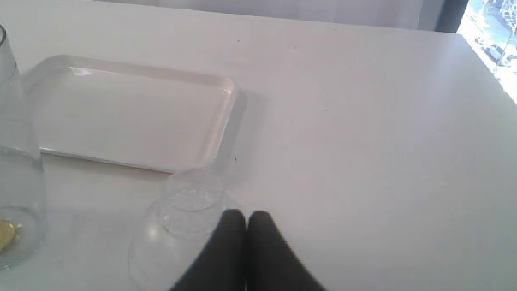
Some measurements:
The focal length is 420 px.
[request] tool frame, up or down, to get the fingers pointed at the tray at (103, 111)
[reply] You'd move down.
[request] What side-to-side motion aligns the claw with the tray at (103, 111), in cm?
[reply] I'd say 14.9cm left.
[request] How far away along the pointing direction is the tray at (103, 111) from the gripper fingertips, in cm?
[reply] About 34.5cm, forward only.
